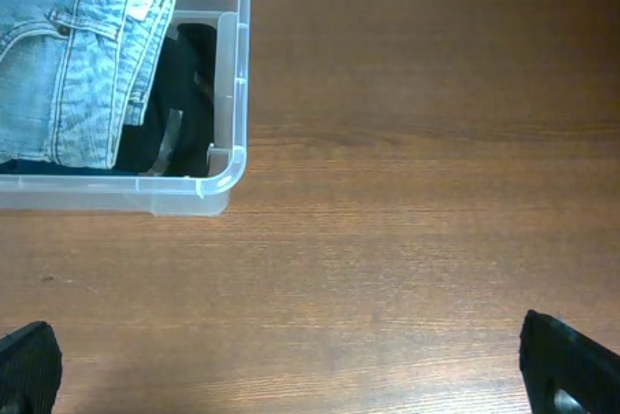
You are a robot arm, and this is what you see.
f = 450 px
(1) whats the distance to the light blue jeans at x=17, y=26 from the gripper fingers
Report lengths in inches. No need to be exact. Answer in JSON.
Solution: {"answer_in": 14}
